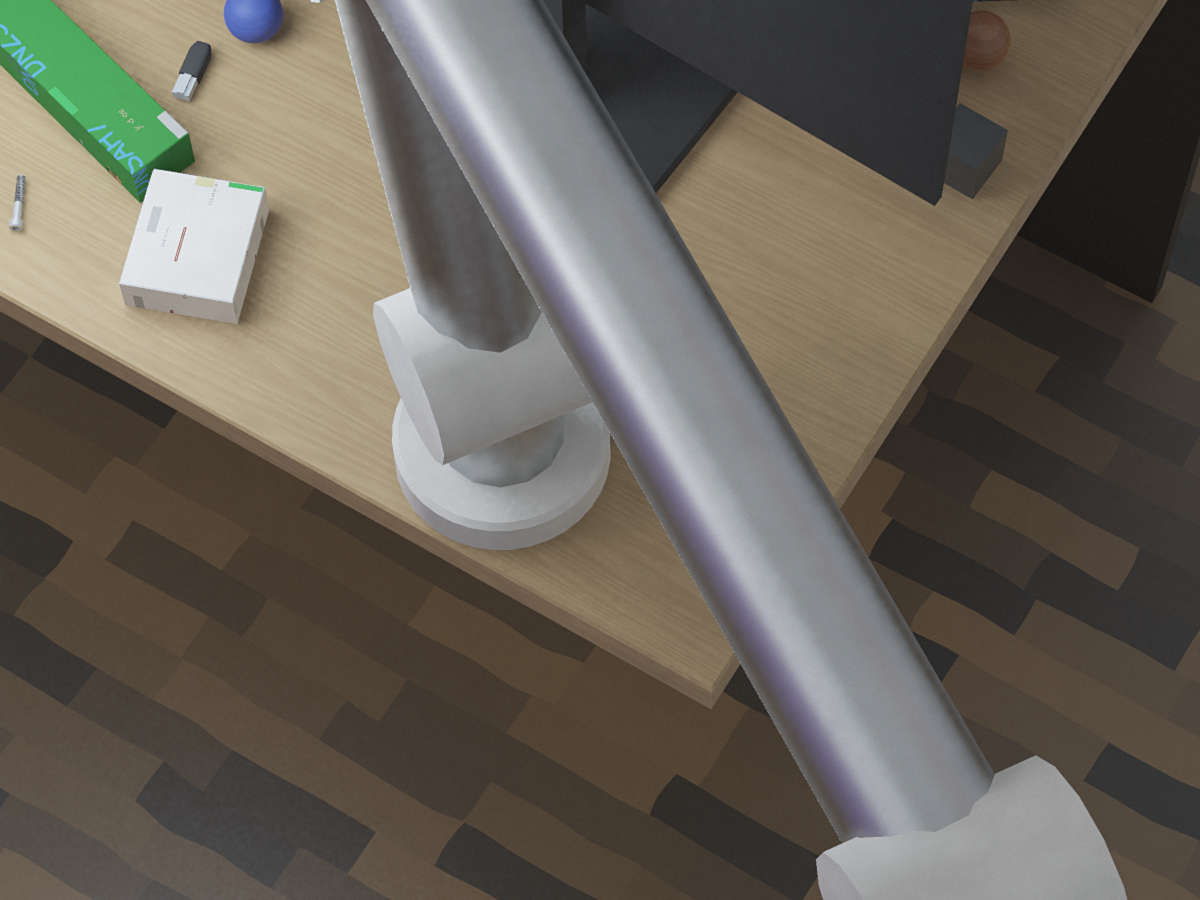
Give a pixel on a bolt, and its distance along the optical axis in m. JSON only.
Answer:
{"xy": [18, 205], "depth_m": 2.174}

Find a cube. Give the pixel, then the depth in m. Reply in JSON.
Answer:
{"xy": [973, 151], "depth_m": 2.152}

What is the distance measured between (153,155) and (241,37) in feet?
0.379

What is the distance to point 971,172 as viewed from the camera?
2.153 meters

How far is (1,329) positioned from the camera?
9.565 ft

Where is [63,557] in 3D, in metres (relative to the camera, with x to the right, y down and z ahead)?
(-0.453, 0.091, 2.816)

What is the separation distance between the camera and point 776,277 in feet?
7.065

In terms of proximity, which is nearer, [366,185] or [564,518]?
[564,518]

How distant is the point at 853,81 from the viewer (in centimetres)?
200.2

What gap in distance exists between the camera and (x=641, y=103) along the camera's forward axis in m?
2.203

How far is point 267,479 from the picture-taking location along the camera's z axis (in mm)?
2847

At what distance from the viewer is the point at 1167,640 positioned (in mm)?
2772

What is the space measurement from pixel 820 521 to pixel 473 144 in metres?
0.260

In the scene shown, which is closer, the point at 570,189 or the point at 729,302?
the point at 570,189

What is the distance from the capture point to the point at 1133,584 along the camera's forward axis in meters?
2.796

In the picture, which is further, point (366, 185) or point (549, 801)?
point (549, 801)

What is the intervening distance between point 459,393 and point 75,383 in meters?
1.042

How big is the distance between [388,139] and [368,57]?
5.8cm

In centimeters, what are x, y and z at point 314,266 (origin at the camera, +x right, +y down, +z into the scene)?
(-18.5, -11.9, 216.0)
